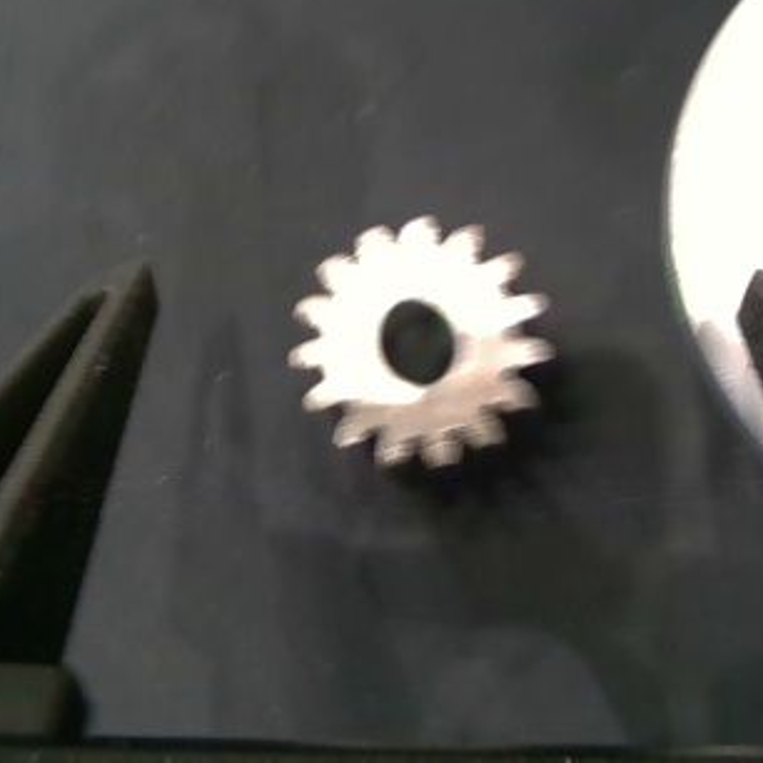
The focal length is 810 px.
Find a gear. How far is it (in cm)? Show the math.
Location: (435, 417)
Opposite edges: (312, 341), (539, 341)
Apparent size = 539 - 312 = 227 px
Actual size ≈ 4.1 cm
Depth = focal length · actual size / apparent size = 810 · 4.1 / 227 = 14.6 cm
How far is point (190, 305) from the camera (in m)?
0.17
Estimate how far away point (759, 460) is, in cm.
15.4
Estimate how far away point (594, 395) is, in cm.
15.8
